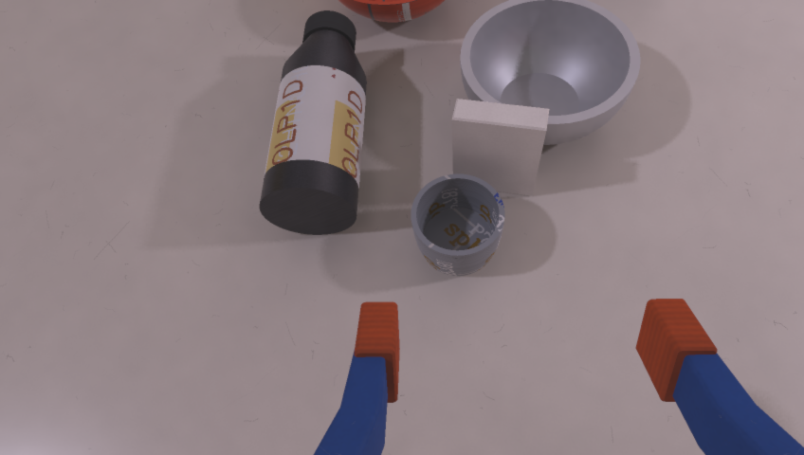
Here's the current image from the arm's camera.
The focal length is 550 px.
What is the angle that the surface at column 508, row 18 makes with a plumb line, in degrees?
5°
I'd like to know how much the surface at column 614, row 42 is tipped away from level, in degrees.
85°
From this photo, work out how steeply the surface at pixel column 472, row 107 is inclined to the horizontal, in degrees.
0°
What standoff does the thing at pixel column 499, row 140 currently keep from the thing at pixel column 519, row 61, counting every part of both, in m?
0.004 m
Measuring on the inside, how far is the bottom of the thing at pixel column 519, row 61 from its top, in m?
0.036 m
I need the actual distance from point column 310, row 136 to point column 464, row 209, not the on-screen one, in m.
0.085 m
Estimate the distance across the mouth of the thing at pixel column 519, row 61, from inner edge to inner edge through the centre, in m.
0.078 m
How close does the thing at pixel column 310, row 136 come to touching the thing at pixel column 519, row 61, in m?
0.052 m
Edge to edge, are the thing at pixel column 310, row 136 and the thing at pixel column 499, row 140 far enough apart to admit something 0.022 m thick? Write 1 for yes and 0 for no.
1
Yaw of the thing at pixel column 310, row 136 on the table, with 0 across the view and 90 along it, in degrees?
88°
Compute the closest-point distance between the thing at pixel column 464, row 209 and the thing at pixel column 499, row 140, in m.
0.011 m
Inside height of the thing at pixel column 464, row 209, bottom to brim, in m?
0.025 m
